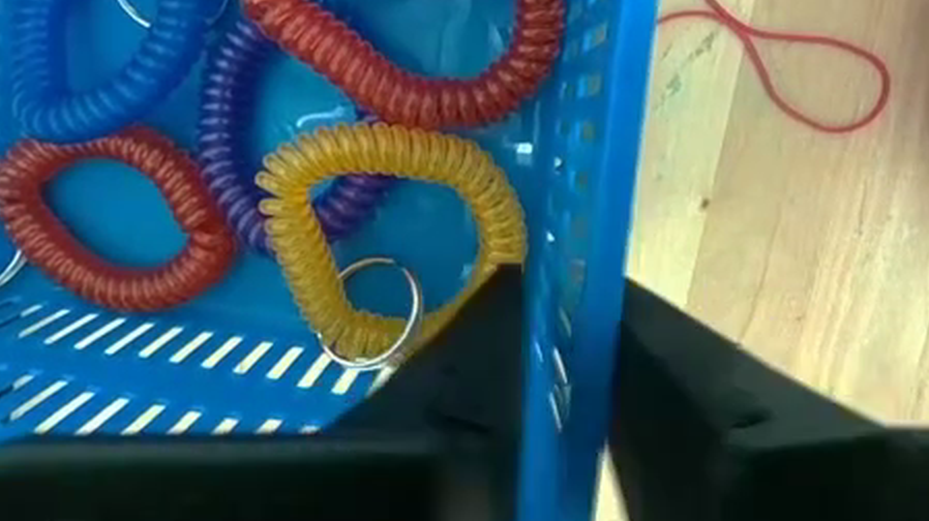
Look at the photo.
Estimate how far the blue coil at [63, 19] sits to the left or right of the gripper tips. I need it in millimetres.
Left by 146 mm.

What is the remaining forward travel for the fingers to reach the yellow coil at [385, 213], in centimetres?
8.7 cm.

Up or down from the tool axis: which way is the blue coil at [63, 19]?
Up.

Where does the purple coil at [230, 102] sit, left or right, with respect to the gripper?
Left.

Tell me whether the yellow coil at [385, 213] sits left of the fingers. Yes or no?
Yes.

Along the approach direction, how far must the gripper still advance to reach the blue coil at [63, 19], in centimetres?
11.5 cm.

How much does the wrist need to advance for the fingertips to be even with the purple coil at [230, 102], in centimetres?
9.6 cm.

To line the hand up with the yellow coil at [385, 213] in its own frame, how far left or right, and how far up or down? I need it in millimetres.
Left by 43 mm / down by 26 mm.

